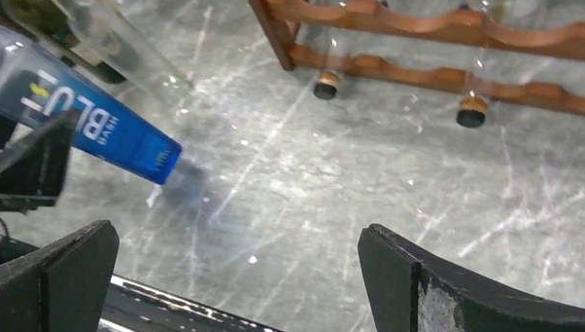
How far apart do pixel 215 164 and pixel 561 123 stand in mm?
420

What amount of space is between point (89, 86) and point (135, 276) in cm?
29.7

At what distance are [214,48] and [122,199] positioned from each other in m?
0.264

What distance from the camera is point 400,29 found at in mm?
433

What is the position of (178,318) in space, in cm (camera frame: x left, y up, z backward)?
(15.1, -20.1, -53.5)

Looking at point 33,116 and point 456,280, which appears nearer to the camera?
point 456,280

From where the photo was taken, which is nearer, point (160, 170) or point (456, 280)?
point (456, 280)

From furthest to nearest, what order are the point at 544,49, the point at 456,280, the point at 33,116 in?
1. the point at 544,49
2. the point at 33,116
3. the point at 456,280

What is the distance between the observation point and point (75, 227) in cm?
60.8

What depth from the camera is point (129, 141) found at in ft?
1.420

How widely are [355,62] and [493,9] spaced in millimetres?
155

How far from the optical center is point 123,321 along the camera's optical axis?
549 mm

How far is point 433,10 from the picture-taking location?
570mm

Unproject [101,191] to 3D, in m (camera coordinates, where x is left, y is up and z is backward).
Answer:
(0.290, -0.038, -0.614)

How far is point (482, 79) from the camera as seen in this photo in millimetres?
479

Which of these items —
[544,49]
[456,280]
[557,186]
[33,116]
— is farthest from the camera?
[557,186]

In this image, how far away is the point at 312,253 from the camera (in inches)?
20.54

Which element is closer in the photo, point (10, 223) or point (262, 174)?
point (262, 174)

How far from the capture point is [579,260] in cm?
46.1

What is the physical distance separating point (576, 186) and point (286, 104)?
1.141 feet

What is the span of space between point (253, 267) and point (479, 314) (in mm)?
480

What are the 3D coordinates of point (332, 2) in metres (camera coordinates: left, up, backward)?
(-0.048, 0.203, -0.537)

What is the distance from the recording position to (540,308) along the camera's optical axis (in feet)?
0.250
